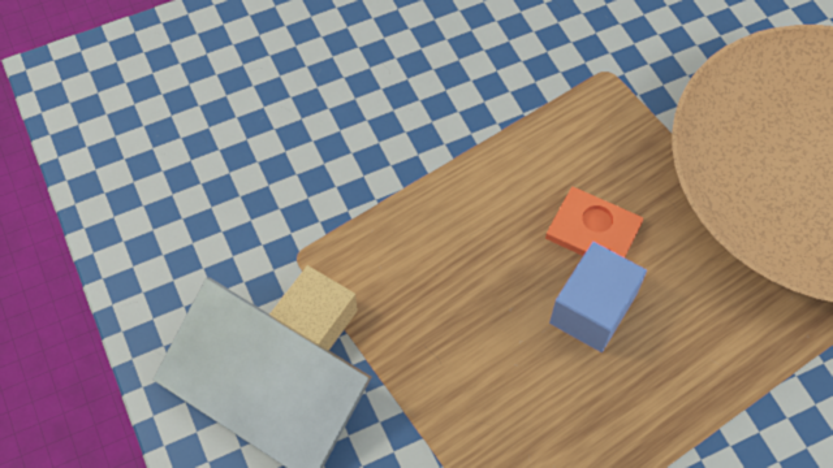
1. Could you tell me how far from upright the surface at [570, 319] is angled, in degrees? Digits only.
0
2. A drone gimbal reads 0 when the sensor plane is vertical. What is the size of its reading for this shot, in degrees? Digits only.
62
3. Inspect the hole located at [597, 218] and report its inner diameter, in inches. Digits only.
1
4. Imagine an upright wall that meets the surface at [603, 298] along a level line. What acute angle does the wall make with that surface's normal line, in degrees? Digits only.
0
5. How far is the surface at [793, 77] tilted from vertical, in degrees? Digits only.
62
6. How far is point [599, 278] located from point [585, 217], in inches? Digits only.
3
